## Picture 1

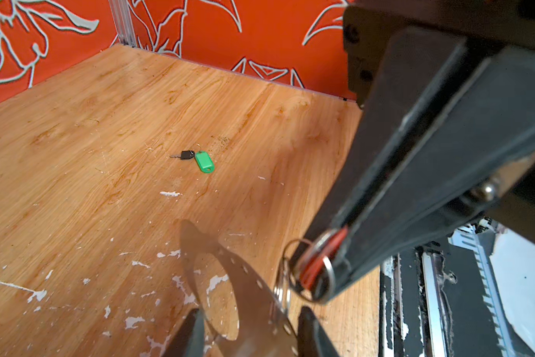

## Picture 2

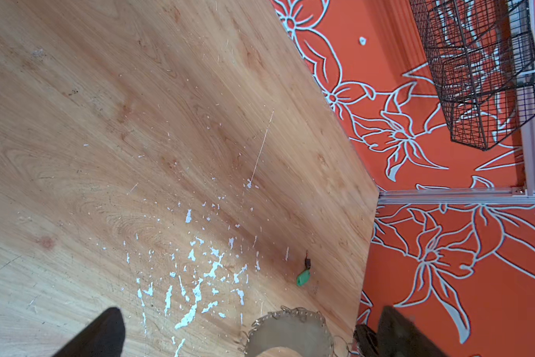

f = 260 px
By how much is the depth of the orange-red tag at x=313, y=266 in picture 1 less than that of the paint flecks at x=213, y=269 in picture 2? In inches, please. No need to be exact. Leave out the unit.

14

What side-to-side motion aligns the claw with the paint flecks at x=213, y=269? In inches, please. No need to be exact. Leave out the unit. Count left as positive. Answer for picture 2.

2

